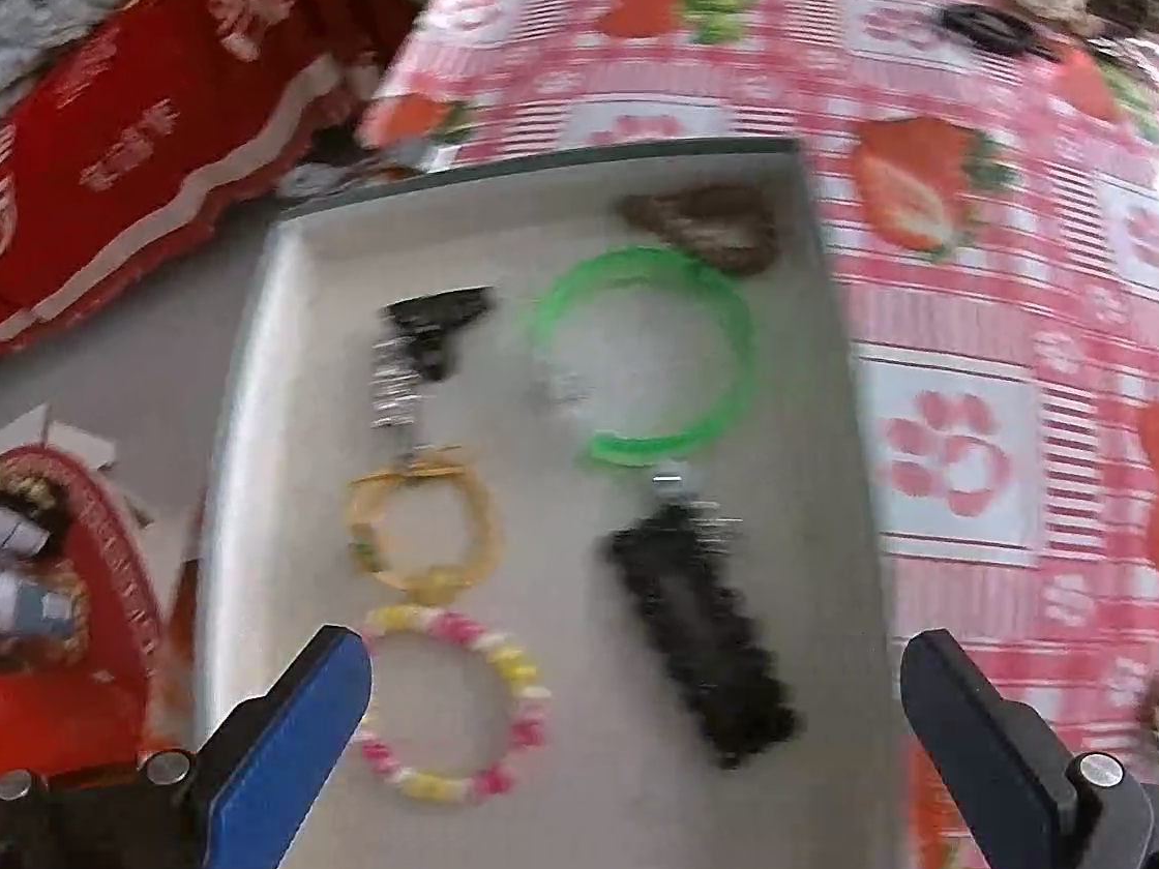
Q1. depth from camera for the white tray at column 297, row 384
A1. 23.4cm

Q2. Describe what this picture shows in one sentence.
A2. A gripper is held over a shallow white box containing bracelets, a green ring-shaped band and dark hair-clip-like items, next to a pink and white cloth printed with strawberries and paw prints.

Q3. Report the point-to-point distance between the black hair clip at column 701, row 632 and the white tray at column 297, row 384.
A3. 18.4cm

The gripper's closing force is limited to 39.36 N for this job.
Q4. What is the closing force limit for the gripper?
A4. The closing force limit is 39.36 N.

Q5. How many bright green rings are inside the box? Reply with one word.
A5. One

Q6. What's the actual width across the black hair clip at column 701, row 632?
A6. 2.9cm

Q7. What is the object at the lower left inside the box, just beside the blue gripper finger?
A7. It is a beaded bracelet in pink, yellow and white.

